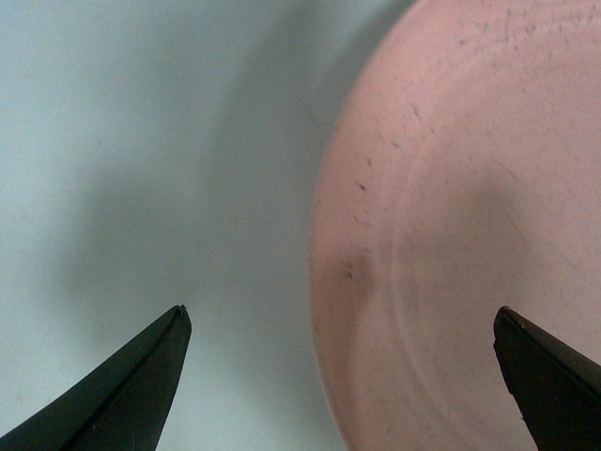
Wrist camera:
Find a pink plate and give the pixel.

(470, 236)

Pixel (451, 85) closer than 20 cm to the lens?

yes

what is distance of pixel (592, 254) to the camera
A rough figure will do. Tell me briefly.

The camera sees pixel (592, 254) at a depth of 14 cm.

